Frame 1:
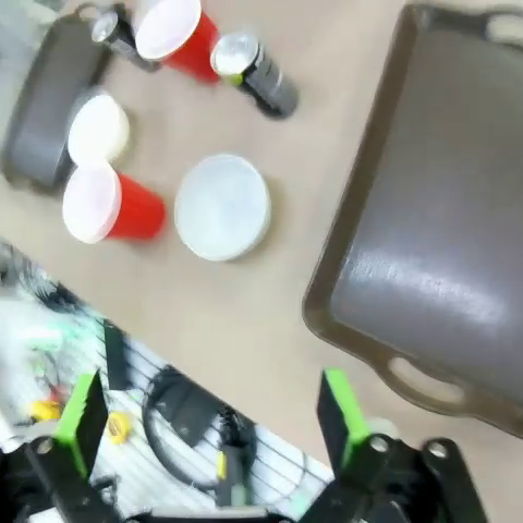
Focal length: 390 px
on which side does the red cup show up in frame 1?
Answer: left
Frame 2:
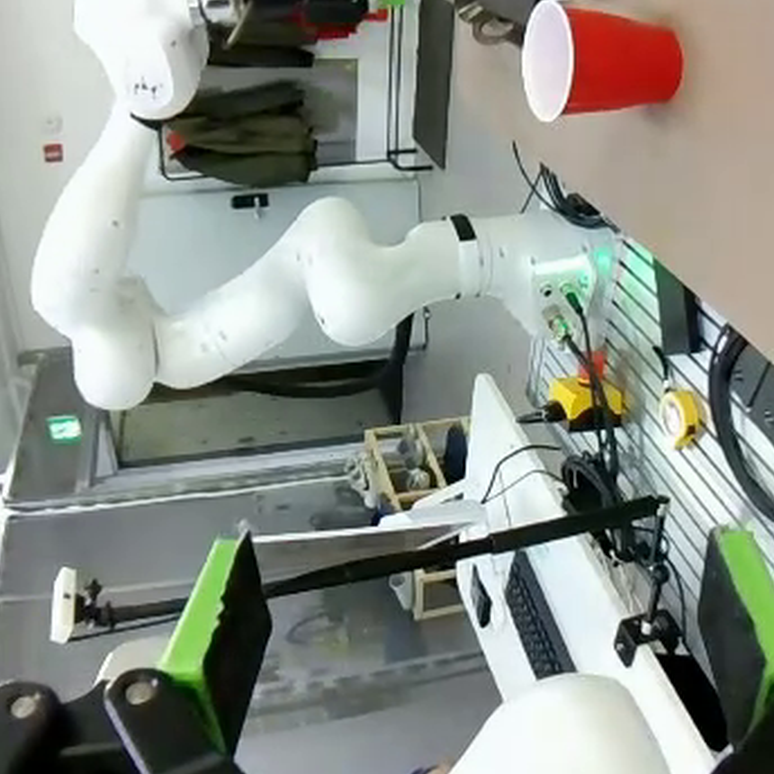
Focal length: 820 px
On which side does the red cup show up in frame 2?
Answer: right
